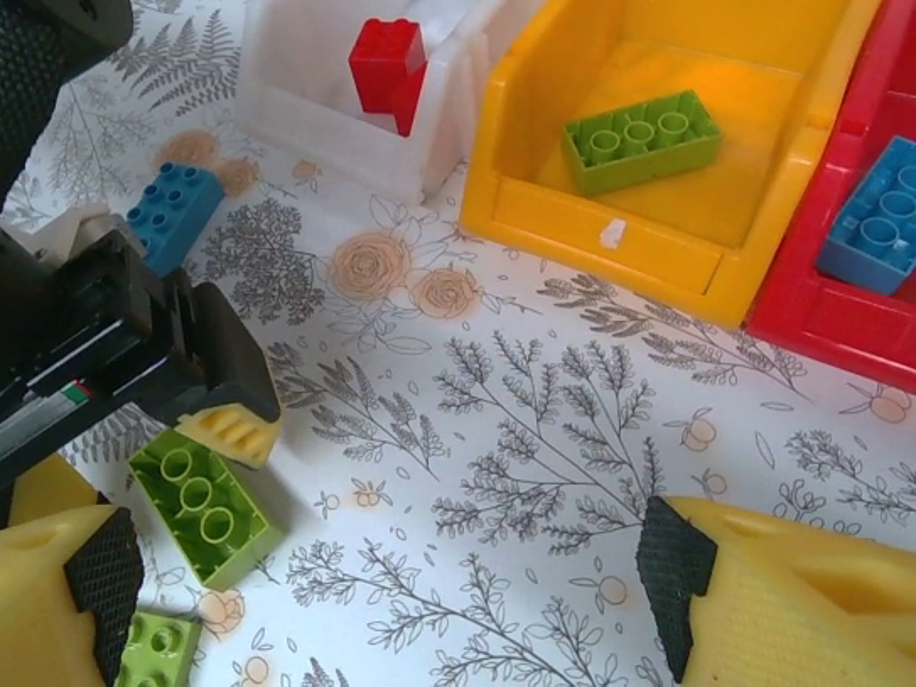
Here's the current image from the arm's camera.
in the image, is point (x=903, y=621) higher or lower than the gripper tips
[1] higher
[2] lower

2

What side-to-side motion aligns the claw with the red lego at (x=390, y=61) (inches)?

right: 0.2 in

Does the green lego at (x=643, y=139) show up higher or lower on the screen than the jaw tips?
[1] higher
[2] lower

1

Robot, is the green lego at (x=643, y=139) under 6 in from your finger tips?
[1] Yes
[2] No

2

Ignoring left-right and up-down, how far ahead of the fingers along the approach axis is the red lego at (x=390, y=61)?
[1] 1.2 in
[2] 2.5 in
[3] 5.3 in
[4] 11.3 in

4

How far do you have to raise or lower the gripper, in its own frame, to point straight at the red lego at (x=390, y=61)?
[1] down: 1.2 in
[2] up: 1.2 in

2

